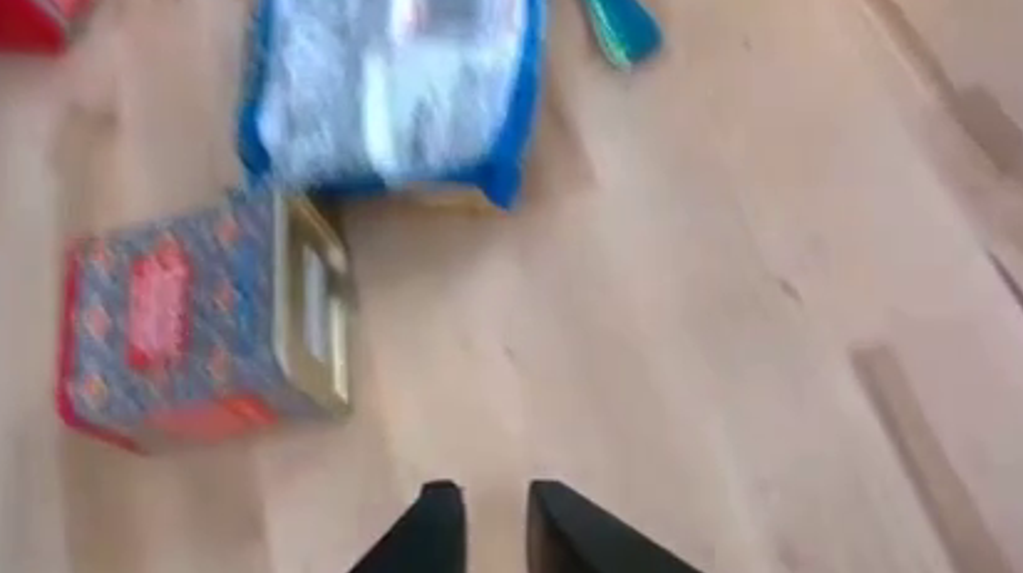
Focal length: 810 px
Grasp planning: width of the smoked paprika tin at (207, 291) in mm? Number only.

93

